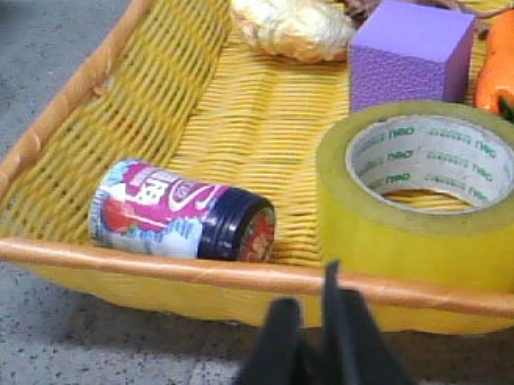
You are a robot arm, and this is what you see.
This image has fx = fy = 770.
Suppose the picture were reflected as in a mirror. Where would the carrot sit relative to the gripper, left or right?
Left.
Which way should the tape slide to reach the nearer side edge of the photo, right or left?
Right.
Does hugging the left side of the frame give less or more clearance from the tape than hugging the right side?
More.
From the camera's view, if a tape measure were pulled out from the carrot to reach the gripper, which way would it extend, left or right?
Left.
